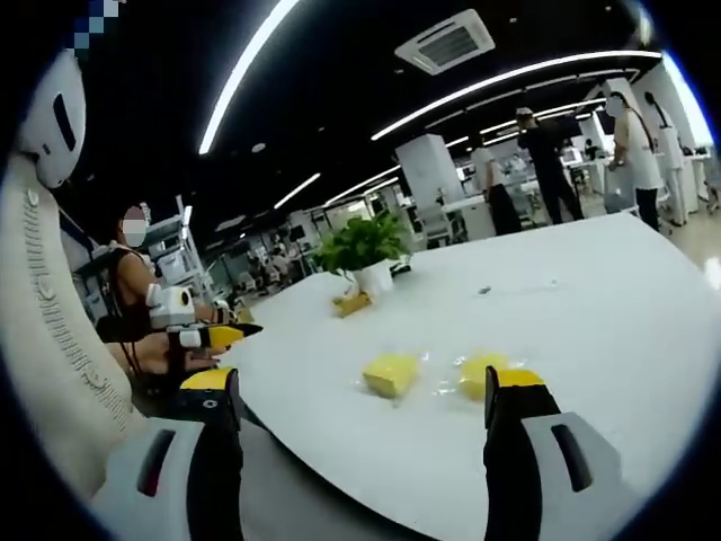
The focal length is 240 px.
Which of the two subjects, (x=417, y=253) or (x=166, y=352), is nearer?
(x=166, y=352)

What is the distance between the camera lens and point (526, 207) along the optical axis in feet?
8.41

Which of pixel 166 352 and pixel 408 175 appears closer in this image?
pixel 166 352

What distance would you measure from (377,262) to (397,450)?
2.357ft

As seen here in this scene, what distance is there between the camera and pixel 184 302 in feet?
0.99

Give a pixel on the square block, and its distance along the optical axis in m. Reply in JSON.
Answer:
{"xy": [391, 373], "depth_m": 0.397}

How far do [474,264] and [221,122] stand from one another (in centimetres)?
261.6

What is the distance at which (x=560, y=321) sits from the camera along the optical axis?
344 millimetres

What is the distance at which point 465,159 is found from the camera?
534.7 centimetres

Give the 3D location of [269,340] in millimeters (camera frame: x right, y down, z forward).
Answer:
(-386, 308, 902)

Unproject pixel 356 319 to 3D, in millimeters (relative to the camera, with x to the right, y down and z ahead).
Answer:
(-21, 183, 815)

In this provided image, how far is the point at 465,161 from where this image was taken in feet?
17.61

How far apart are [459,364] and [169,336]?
500 mm

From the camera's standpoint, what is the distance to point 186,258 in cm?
201.1

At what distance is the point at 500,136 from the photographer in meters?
4.59

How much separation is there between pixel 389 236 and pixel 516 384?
34.57 inches

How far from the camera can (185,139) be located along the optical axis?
1.94 metres

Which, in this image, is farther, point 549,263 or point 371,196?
point 371,196
